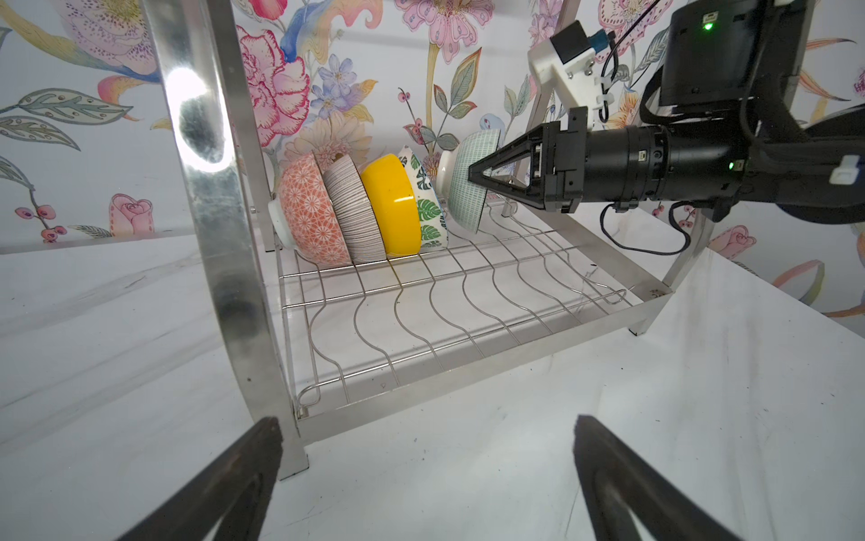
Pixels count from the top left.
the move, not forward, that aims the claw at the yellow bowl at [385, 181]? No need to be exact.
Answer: Left: 0.04 m, up: 0.02 m
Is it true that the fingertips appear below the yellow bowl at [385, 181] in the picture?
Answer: Yes
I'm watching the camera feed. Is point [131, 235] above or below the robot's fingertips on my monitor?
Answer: Above
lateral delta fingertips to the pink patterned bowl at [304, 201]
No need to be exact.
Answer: Left: 0.11 m
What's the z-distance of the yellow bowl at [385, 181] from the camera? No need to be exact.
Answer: About 0.30 m
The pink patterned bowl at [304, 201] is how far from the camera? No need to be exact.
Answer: About 0.27 m
